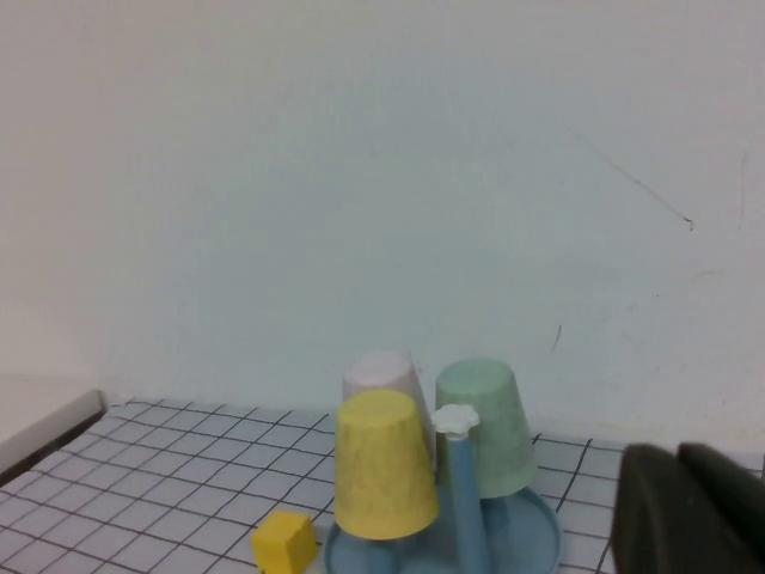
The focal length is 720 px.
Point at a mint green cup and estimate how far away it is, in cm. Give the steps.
Position in the image: (482, 383)
Opposite edges: (466, 360), (504, 495)
Apparent size = √((504 − 466)² + (495 − 360)²) = 140 px
Physical size ≈ 8.3 cm
Depth = focal length × physical size ÷ apparent size = 720 × 8.3 ÷ 140 = 42.7 cm
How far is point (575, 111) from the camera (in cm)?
47.0
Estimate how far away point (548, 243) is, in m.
0.509
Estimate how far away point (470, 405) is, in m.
0.416
